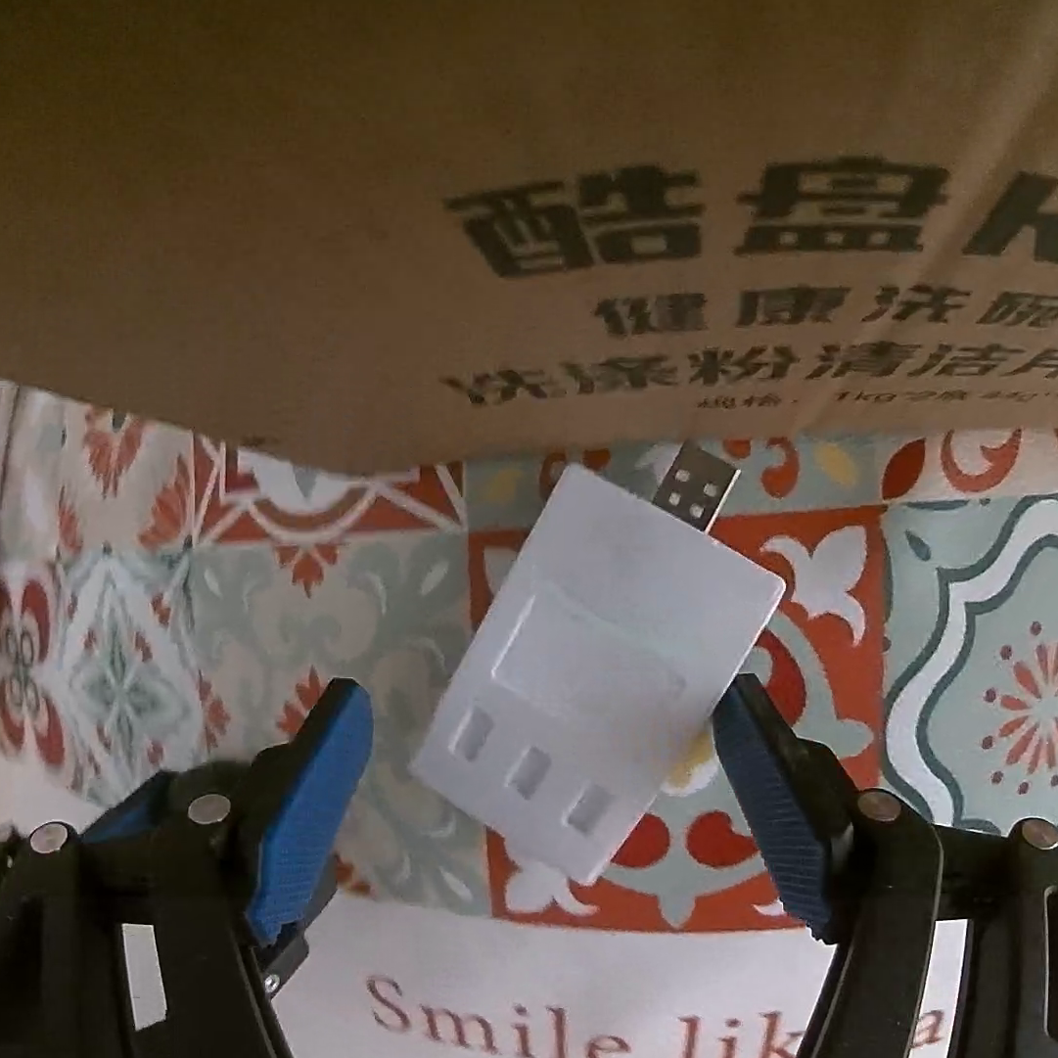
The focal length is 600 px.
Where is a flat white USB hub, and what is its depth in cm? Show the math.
Position in the image: (601, 673)
Edge pixels: (501, 586), (712, 709)
Span in the image = sqrt((712 - 501)^2 + (709 - 586)^2) = 244 px
True span ≈ 4.7 cm
Depth = focal length * true span / span in the image = 600 * 4.7 / 244 = 11.6 cm
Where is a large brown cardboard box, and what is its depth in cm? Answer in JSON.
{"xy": [532, 150], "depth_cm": 2.9}
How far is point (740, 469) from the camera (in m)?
0.122
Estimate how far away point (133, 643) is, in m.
0.168
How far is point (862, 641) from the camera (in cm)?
11.3
